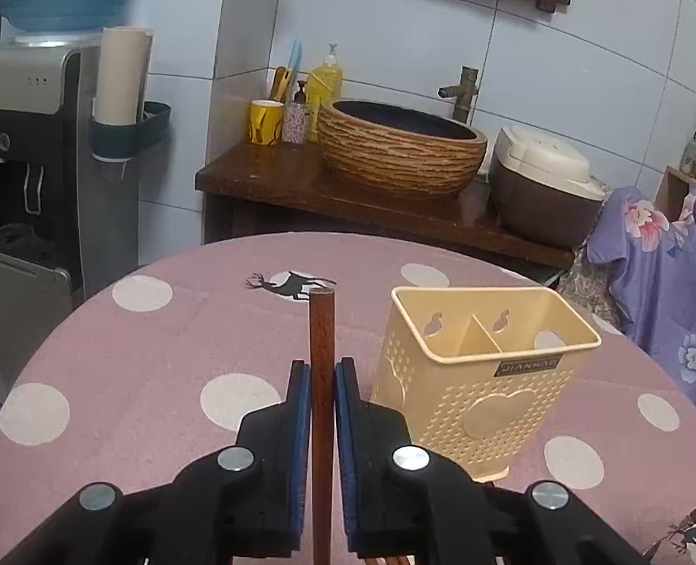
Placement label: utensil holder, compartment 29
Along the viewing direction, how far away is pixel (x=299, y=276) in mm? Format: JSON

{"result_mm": 567}

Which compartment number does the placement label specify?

The label specifies compartment 29.

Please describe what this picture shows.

A black gripper holds a dark reddish-brown stick above a cloth-covered table bearing a perforated plastic holder, with a basin, a water dispenser and other household items in the background.

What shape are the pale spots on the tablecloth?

The pale spots are round.

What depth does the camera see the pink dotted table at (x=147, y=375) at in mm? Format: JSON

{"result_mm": 370}

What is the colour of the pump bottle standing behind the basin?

The pump bottle is yellow.

